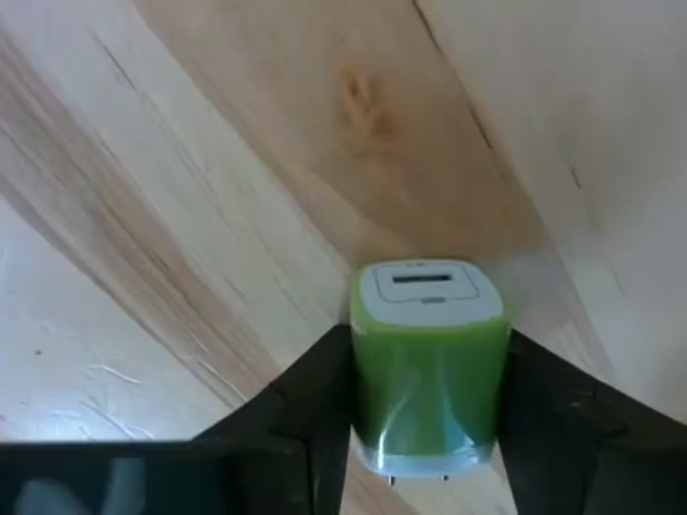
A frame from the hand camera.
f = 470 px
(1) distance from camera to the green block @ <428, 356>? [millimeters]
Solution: 80 millimeters
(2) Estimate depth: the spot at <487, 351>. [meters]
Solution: 0.081 meters
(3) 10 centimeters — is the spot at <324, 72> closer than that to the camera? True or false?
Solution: True
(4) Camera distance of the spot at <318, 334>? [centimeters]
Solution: 10.8 centimeters
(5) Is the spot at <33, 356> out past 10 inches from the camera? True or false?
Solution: False
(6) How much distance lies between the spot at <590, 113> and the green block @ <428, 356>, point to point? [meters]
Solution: 0.058 meters
